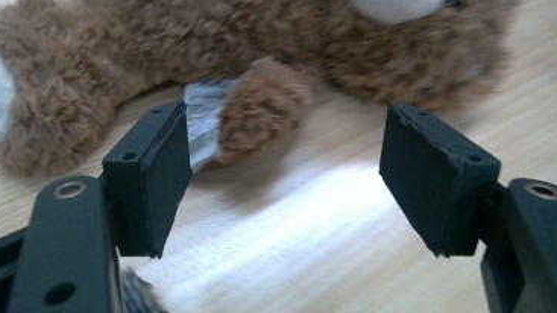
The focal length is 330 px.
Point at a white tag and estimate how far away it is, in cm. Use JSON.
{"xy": [205, 94], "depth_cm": 21.5}
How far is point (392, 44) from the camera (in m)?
0.18
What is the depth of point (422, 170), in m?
0.09
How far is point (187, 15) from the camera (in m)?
0.17
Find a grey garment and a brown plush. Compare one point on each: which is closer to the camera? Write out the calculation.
Grey garment: pixel (134, 284), depth ≈ 14.3 cm
Brown plush: pixel (208, 12), depth ≈ 17.3 cm
Compare the depths: 14.3 < 17.3
Answer: grey garment
